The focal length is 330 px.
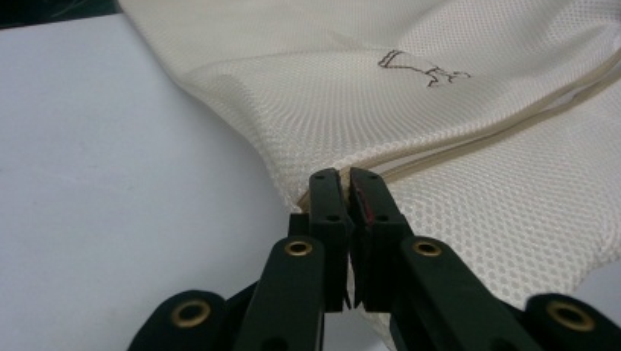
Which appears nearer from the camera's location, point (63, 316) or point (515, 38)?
point (63, 316)

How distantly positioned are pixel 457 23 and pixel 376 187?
1.003 ft

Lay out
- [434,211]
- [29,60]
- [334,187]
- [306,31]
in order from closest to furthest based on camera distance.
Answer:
[334,187] → [434,211] → [29,60] → [306,31]

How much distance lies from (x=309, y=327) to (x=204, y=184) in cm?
18.6

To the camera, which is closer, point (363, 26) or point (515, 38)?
point (515, 38)

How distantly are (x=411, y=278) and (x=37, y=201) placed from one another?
0.228m

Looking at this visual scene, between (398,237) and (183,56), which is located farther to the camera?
(183,56)

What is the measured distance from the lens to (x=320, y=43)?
14.17 inches

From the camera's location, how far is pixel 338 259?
0.264 feet

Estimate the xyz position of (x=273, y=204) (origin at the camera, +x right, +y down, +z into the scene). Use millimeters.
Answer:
(-25, 19, 220)

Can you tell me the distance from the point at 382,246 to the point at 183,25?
0.347m

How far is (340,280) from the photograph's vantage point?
81 millimetres

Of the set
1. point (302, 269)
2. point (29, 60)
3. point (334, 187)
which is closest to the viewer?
point (302, 269)

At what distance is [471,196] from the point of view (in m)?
0.169

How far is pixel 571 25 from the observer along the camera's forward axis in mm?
295

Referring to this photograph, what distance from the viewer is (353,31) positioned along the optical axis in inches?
15.17

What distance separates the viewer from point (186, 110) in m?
0.265

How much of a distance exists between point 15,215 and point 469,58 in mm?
368

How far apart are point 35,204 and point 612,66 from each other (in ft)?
1.438

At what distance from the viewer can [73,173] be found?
21.4cm

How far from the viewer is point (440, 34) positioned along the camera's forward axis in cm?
32.8

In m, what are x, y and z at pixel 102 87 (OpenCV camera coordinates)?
(-0.170, -0.072, 0.269)

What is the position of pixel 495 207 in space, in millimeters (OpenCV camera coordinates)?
(94, 16, 168)
